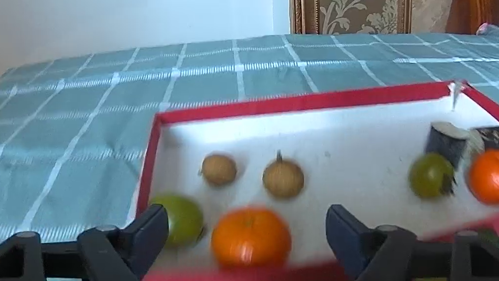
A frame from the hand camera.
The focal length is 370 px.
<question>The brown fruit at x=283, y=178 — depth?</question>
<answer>0.245m</answer>
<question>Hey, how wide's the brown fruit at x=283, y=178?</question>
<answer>0.029m</answer>
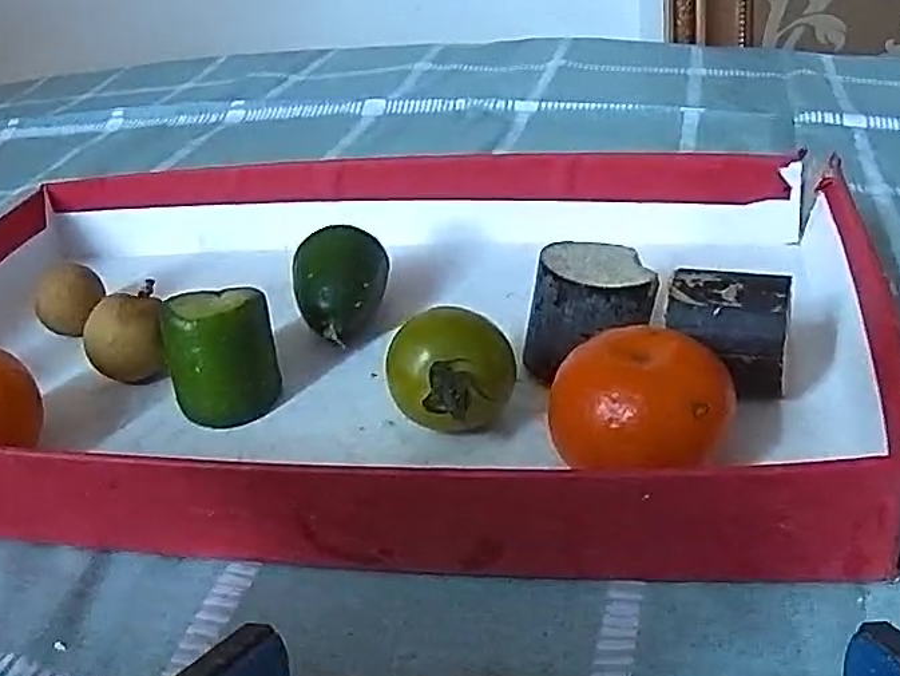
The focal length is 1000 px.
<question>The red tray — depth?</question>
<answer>0.208m</answer>
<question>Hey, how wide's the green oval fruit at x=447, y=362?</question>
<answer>0.034m</answer>
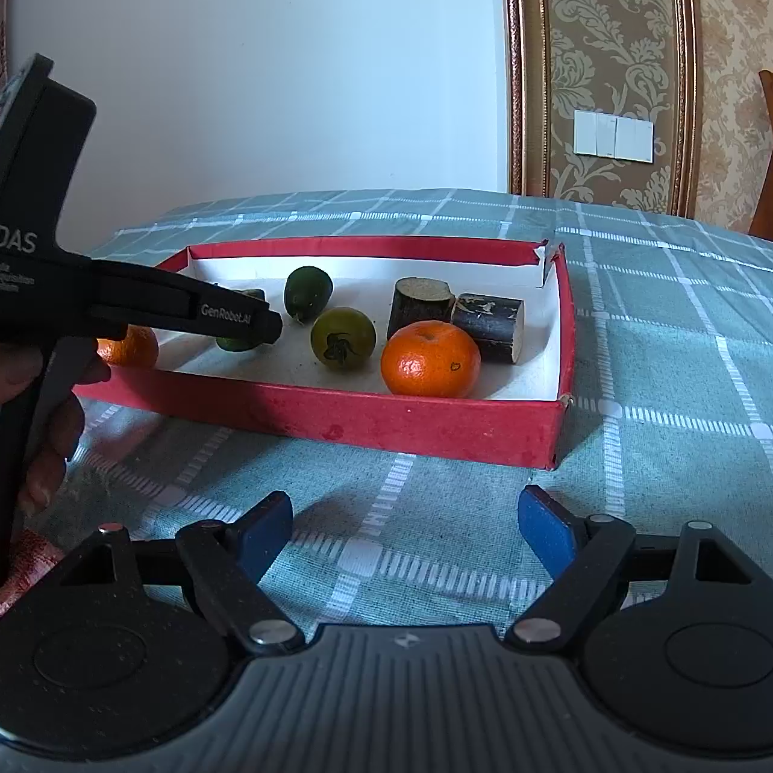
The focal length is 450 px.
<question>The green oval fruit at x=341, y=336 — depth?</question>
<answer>0.227m</answer>
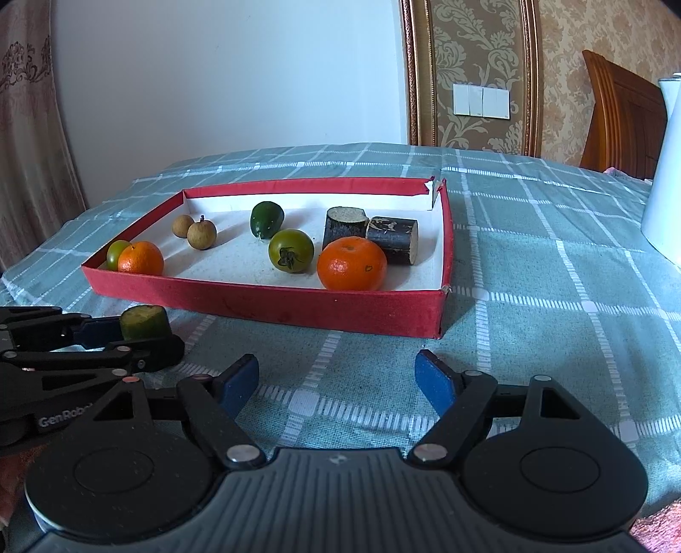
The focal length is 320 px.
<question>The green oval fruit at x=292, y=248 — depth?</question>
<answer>0.229m</answer>
